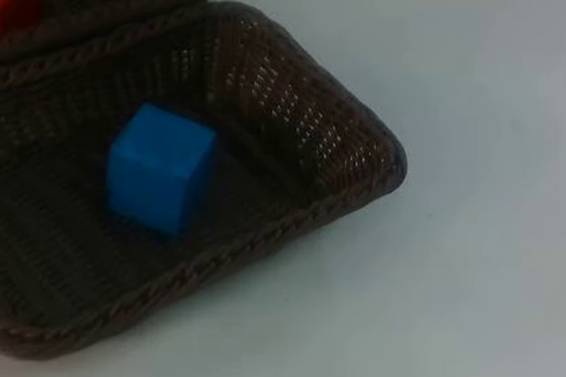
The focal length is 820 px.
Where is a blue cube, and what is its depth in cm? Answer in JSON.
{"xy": [161, 160], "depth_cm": 47.7}
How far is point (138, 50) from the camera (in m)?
0.546
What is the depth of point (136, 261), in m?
0.494
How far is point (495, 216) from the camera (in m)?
0.587
